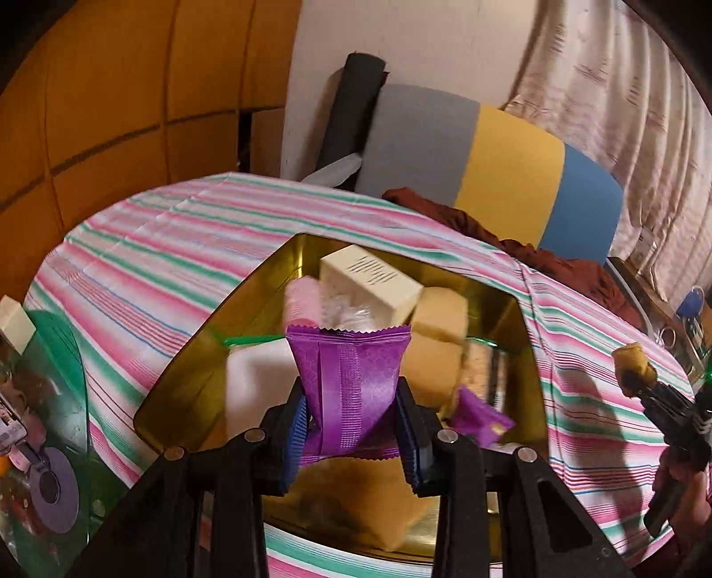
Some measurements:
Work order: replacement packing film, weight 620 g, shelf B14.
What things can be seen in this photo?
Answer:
A gripper holding a purple packet, a gold-coloured tray of assorted items, a striped cloth, a chair back, a curtain and another gripper at the right.
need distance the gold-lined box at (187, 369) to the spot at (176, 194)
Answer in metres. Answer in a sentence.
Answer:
As the crow flies, the gold-lined box at (187, 369) to the spot at (176, 194) is 0.510 meters.
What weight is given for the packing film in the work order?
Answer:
620 g
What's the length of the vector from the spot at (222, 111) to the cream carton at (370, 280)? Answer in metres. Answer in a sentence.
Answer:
The spot at (222, 111) and the cream carton at (370, 280) sit about 0.930 meters from each other.
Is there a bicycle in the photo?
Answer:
No, there isn't.
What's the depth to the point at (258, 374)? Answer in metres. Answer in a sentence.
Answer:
From the viewpoint of this photo, the point at (258, 374) is 0.167 meters away.
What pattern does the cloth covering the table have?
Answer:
It has stripes in pink, green and white, with some thin dark lines.
